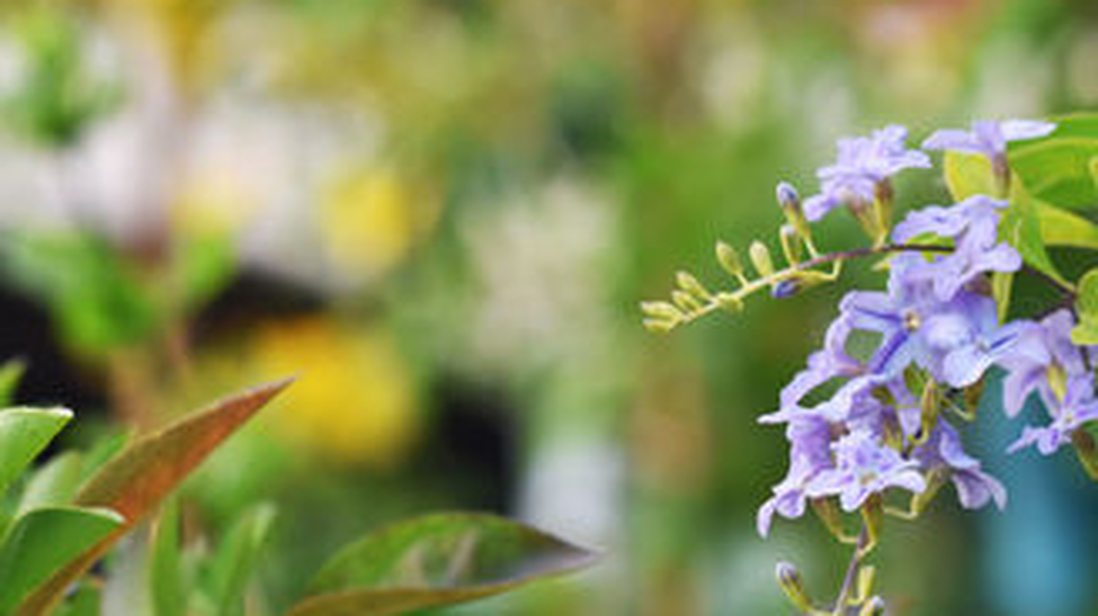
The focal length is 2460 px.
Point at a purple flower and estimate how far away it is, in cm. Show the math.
Position in the image: (925, 326)
Endpoints: (841, 306), (1005, 343)
Apparent span = sqrt((1005 - 841)^2 + (343 - 306)^2) = 168 px
True span ≈ 1.7 cm
Distance = focal length * true span / apparent span = 2460 * 1.7 / 168 = 24.9 cm
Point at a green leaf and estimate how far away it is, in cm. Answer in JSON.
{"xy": [423, 574], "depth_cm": 29.5}
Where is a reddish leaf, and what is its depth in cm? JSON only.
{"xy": [145, 483], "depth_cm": 27.2}
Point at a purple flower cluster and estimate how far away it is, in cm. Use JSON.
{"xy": [942, 346], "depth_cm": 24.8}
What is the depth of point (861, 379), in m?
0.250
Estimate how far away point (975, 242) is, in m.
0.247
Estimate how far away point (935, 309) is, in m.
0.252
